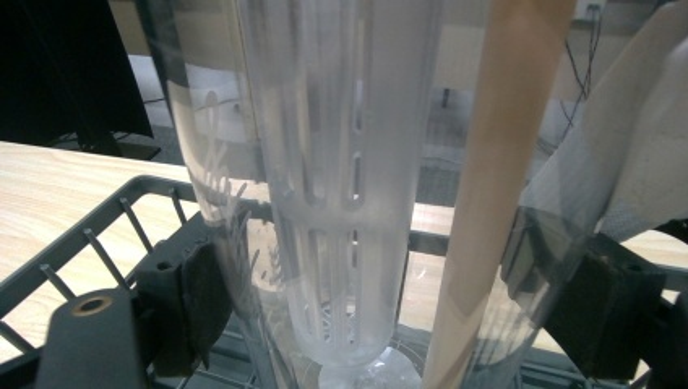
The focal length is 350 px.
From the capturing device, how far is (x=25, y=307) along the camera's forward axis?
0.23 m

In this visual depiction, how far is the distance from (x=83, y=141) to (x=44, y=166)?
1087 millimetres

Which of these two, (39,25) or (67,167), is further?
(39,25)

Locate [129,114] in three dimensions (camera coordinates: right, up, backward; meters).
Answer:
(-0.772, 0.288, -1.262)

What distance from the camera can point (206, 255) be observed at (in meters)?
0.07

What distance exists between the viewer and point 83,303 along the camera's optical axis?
0.200ft

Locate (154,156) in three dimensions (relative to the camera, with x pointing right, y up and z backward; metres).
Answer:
(-0.717, 0.144, -1.337)

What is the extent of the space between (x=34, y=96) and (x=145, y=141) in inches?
14.81

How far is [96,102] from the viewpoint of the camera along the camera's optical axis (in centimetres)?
119.9

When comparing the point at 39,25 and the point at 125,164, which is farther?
the point at 39,25

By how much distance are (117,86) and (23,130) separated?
12.01 inches

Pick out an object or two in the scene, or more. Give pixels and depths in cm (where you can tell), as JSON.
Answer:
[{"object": "cup", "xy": [349, 162]}, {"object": "pale wooden stick", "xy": [505, 162]}, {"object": "rack", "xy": [104, 219], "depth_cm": 15.0}]

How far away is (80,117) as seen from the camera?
3.917ft

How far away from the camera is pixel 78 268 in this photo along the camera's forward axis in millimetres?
256

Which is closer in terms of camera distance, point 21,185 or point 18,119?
point 21,185

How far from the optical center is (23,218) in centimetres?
29.9

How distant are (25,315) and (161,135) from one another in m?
1.42

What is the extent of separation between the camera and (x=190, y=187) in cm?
16.0
